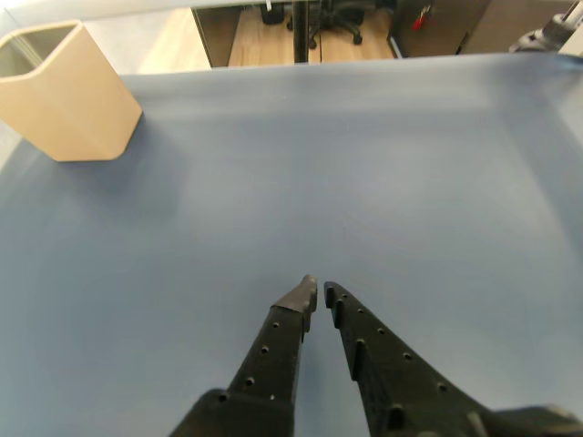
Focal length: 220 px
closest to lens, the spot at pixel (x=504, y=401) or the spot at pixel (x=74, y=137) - The spot at pixel (x=504, y=401)
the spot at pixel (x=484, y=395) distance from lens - 14 centimeters
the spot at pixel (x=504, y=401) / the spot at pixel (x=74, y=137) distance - 40 centimeters
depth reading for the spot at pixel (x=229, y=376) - 15 centimeters
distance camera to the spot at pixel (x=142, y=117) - 28 centimeters
